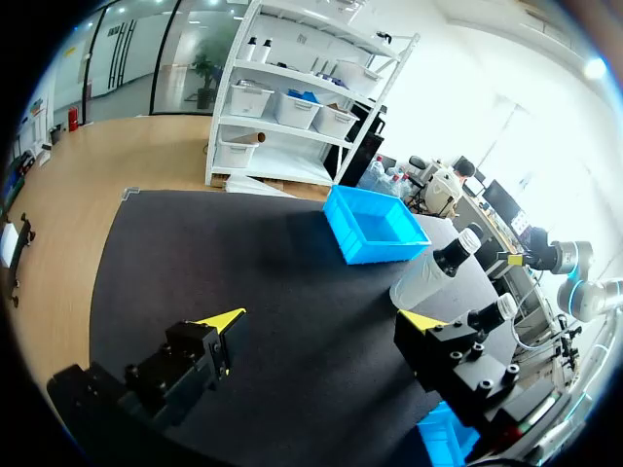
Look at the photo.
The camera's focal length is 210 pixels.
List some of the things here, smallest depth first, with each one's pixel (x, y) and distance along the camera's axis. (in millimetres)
- clear bottle: [429, 273], 307 mm
- blue plastic bin: [367, 226], 512 mm
- white plastic bin: [246, 100], 1079 mm
- white metal shelf: [311, 79], 1098 mm
- white plastic bin: [359, 79], 1137 mm
- white plastic bin: [290, 111], 1209 mm
- white metal shelf: [267, 123], 1218 mm
- cardboard tube: [258, 137], 1315 mm
- white plastic bin: [232, 155], 1333 mm
- white plastic bin: [330, 122], 1354 mm
- white metal shelf: [266, 161], 1652 mm
- clear bottle: [367, 181], 2155 mm
- black office chair: [415, 202], 2251 mm

